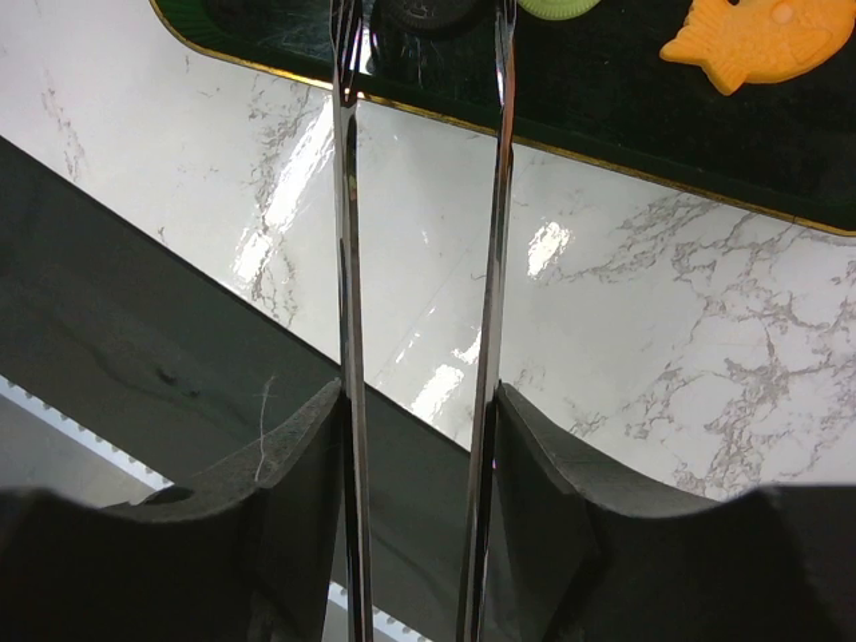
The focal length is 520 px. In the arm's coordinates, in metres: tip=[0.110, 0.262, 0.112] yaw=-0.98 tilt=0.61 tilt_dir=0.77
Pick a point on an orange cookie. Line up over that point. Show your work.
Orange cookie: pixel (751, 40)
Going straight down, the gripper lands at: (446, 307)
Error right in the image ~ 0.111 m
Error up in the image ~ 0.108 m
Image right, in the arm's axes = (cos(yaw), sin(yaw)) = (cos(-0.98), sin(-0.98)) = (0.557, -0.830)
Image up, in the arm's axes = (-sin(yaw), cos(yaw)) = (0.830, 0.557)
Move = error right * image right + error up * image up = 0.111 * (0.557, -0.830) + 0.108 * (0.830, 0.557) = (0.151, -0.032) m
Goal = tip + move = (0.110, 0.262) + (0.151, -0.032) = (0.261, 0.230) m
Length of the move = sqrt(0.151**2 + (-0.032)**2) = 0.154 m
Lined up before the move (within 0.02 m)? 0.154 >= 0.02, so no
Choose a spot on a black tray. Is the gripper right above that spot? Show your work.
Black tray: pixel (771, 150)
Going straight down, the gripper lands at: (446, 307)
Error right in the image ~ 0.132 m
Error up in the image ~ 0.070 m
Image right, in the arm's axes = (cos(yaw), sin(yaw)) = (cos(-0.98), sin(-0.98)) = (0.557, -0.830)
Image up, in the arm's axes = (-sin(yaw), cos(yaw)) = (0.830, 0.557)
Move = error right * image right + error up * image up = 0.132 * (0.557, -0.830) + 0.070 * (0.830, 0.557) = (0.132, -0.071) m
Goal = tip + move = (0.110, 0.262) + (0.132, -0.071) = (0.242, 0.191) m
Length of the move = sqrt(0.132**2 + (-0.071)**2) = 0.150 m
Lined up (within 0.02 m)? 0.150 >= 0.02, so no
